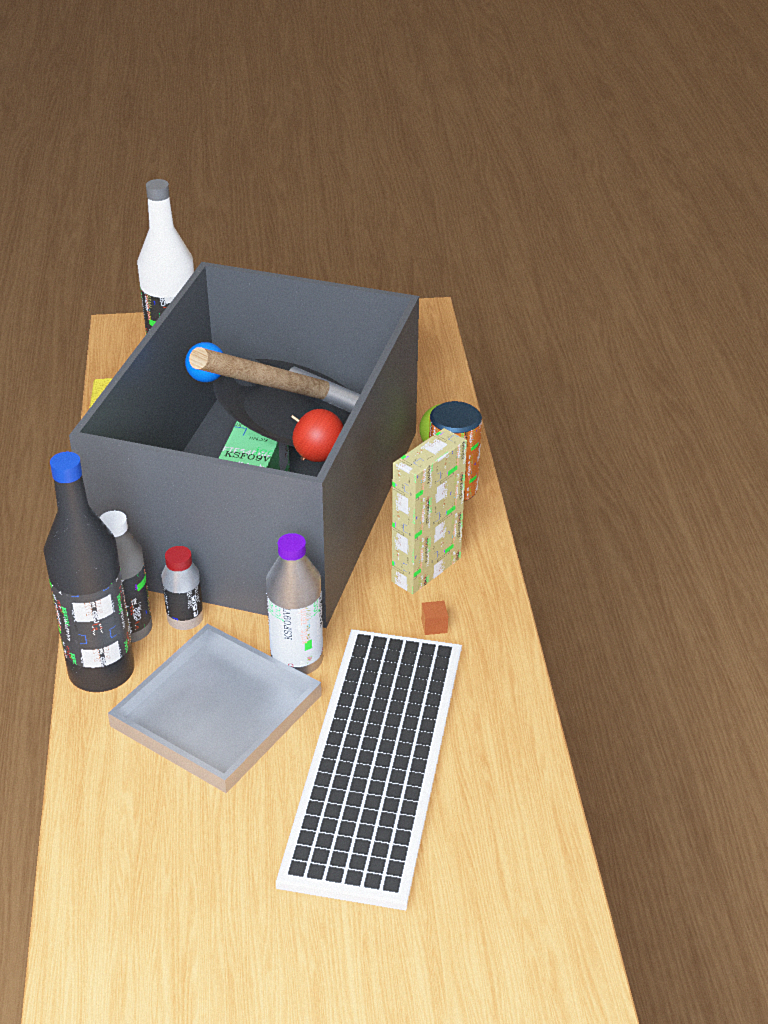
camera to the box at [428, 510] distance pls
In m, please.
1.68 m
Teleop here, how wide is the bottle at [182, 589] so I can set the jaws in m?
0.04 m
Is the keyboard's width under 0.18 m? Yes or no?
yes
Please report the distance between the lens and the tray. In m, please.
1.60 m
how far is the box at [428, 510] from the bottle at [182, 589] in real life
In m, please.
0.30 m
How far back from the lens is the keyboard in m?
1.51 m
